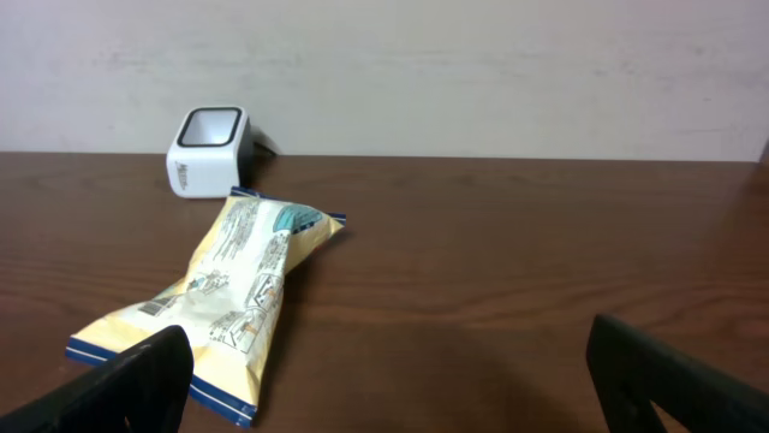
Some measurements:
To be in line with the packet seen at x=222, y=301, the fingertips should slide 116 mm left.
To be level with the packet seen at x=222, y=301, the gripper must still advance 159 mm.
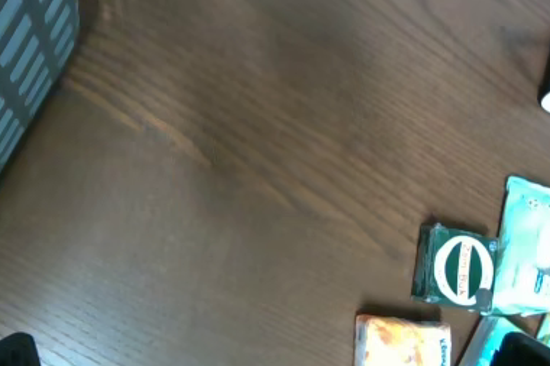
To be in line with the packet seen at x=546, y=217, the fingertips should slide 248 mm right.
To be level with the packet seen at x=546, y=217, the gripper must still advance 289 mm.
